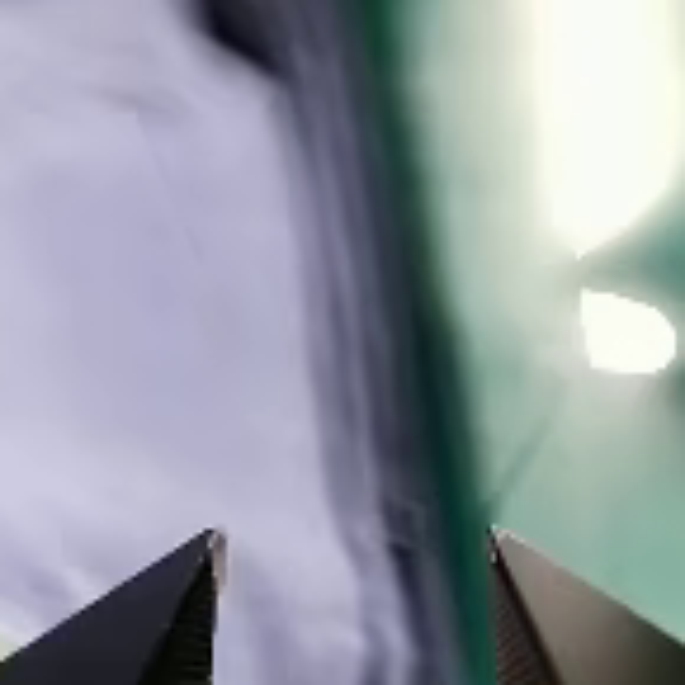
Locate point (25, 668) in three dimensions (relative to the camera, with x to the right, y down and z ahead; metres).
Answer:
(-0.034, 0.035, 0.113)

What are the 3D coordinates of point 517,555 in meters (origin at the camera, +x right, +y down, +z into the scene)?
(0.026, 0.032, 0.161)

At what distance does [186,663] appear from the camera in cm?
14.0

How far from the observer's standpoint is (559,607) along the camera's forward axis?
14.0cm

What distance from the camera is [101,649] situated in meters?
0.119

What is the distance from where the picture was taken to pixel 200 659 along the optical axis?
0.149m

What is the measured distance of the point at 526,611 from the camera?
5.81 inches

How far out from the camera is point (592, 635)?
0.428 ft

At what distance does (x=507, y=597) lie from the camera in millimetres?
159

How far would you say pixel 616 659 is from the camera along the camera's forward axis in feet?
0.406

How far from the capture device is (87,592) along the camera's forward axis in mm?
323
